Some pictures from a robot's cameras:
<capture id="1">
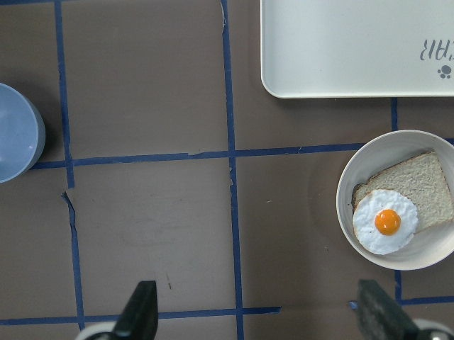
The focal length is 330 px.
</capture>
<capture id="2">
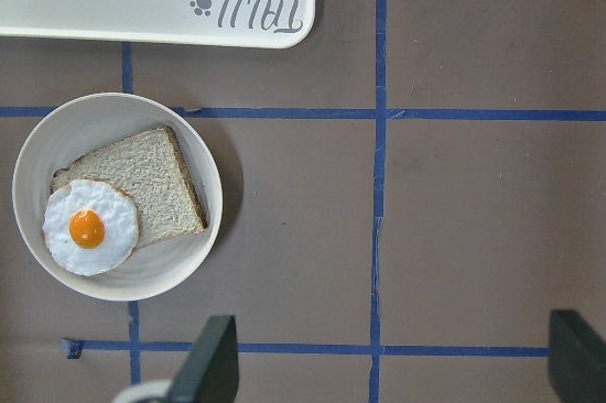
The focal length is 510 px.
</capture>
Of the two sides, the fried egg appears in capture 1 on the right.
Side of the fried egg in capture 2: left.
